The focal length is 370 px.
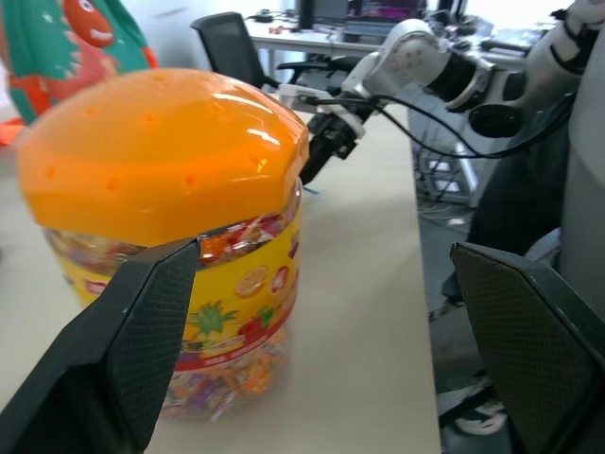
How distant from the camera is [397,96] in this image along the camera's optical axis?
486mm

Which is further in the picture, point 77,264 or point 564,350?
point 77,264

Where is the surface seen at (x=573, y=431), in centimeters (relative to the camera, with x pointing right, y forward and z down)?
(4.4, 6.0, 3.3)

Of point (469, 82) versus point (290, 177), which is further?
point (469, 82)

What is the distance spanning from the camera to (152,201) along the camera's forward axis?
13.2 cm

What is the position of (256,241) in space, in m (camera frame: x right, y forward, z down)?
(-0.020, 0.166, 0.006)

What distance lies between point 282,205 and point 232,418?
15.8cm

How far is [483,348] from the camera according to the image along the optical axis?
89 millimetres

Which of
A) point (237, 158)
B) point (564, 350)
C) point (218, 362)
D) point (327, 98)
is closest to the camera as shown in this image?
point (564, 350)

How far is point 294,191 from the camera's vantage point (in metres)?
0.180

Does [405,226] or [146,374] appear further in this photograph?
[405,226]

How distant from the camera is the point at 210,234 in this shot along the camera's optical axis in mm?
149

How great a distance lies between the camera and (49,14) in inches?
18.69

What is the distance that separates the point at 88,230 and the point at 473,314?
0.134 meters

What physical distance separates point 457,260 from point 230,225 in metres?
0.088

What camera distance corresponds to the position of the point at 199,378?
21.7 centimetres

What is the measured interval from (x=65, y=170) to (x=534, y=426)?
16.0 cm

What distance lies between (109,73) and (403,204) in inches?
18.53

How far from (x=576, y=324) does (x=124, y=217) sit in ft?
0.434

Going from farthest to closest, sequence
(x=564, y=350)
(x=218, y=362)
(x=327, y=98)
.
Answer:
(x=327, y=98), (x=218, y=362), (x=564, y=350)

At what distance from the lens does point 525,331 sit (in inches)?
2.81

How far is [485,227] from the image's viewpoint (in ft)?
2.882

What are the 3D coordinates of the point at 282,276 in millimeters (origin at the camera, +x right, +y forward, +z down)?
(-10, 193, 25)
